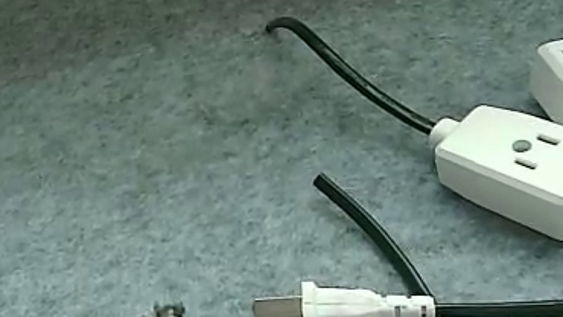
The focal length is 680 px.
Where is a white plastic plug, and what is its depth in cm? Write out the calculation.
Location: (542, 174)
Edge pixels: (505, 216), (537, 117)
Size in pixels = √((537 − 505)² + (216 − 117)²) = 104 px
True size ≈ 3.4 cm
Distance from the camera = focal length × true size / size in pixels = 680 × 3.4 / 104 = 22.2 cm
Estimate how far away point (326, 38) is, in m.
0.32
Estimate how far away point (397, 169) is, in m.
0.25
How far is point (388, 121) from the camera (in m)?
0.27
